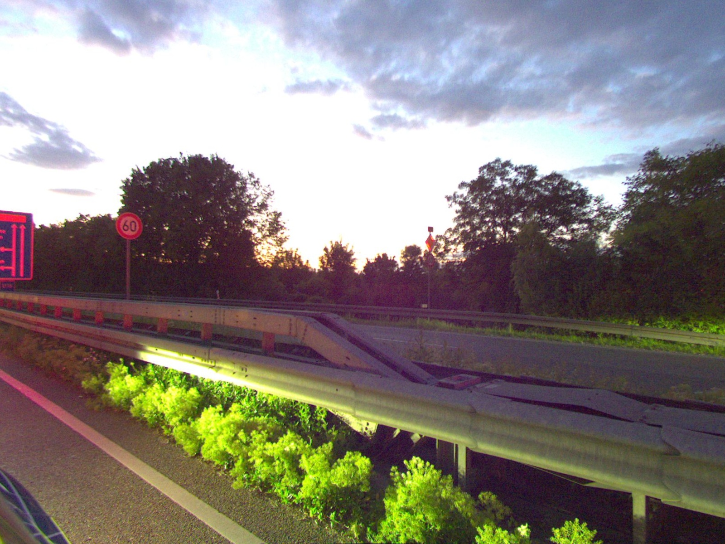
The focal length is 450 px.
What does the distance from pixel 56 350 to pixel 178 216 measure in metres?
27.1

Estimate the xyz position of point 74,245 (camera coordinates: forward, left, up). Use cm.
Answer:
(5325, 3322, 291)

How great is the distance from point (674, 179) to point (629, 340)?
5.50 metres

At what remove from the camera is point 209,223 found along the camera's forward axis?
3225 cm

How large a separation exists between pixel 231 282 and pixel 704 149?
2886cm

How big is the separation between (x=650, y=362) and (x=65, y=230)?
61.6m

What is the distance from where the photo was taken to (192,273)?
39206mm

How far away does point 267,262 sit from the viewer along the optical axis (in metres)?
35.4

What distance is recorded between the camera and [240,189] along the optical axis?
3569 cm

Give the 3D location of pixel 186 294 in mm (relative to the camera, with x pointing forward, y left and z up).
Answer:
(39261, 15102, -1857)

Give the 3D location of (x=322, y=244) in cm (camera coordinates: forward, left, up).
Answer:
(4364, 382, 257)

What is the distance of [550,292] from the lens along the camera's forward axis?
1828 centimetres

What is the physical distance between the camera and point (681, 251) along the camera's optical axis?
15.7 meters

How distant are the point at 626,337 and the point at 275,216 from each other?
87.3 ft

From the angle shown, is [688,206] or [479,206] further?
[479,206]

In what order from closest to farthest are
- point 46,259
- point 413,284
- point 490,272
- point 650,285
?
point 650,285
point 490,272
point 413,284
point 46,259

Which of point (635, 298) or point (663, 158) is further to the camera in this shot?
point (635, 298)

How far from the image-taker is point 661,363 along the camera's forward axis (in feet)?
31.2

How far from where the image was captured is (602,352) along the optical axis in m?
11.1

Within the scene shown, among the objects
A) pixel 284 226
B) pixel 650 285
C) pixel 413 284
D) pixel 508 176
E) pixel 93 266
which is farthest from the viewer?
pixel 93 266

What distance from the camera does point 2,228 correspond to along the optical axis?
2233 cm

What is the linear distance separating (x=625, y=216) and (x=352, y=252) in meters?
26.9

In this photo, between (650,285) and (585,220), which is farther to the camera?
(585,220)
